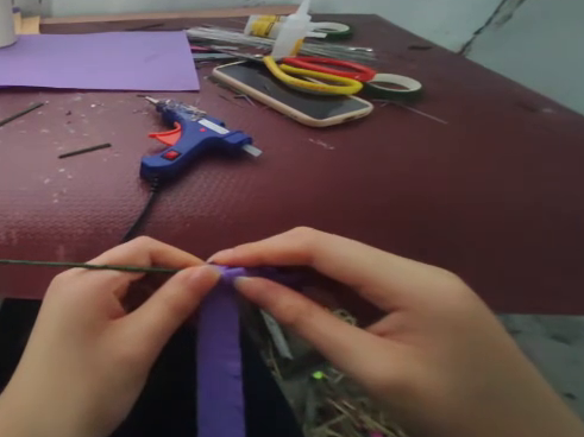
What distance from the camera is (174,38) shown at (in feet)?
1.639

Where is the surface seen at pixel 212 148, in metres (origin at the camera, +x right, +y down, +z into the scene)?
(-0.052, -0.072, 0.329)

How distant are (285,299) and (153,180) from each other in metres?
0.144

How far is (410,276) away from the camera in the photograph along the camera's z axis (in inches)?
7.58

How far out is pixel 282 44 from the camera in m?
0.498

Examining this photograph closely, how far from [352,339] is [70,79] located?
0.403 m

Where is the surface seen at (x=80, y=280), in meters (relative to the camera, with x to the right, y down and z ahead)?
(-0.083, 0.041, 0.162)

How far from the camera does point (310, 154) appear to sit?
1.246ft

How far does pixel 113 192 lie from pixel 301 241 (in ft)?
0.504

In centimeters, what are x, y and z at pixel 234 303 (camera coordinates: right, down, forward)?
(-2.5, 5.1, 20.1)

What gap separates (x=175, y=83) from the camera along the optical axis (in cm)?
41.7

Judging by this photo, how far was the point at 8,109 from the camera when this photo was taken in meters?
0.314

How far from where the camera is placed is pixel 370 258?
0.195m

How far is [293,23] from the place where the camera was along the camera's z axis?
477 millimetres

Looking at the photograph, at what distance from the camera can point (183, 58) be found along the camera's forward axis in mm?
458
